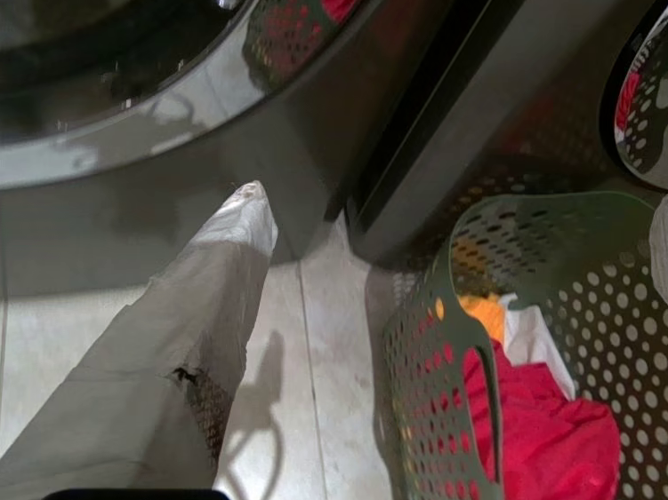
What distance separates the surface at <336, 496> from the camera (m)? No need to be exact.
0.68
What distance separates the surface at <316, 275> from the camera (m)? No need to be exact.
0.78
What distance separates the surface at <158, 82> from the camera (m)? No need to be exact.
0.36
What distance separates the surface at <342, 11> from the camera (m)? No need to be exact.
0.35
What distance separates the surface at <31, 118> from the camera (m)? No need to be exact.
0.37
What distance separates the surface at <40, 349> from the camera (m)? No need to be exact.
0.68
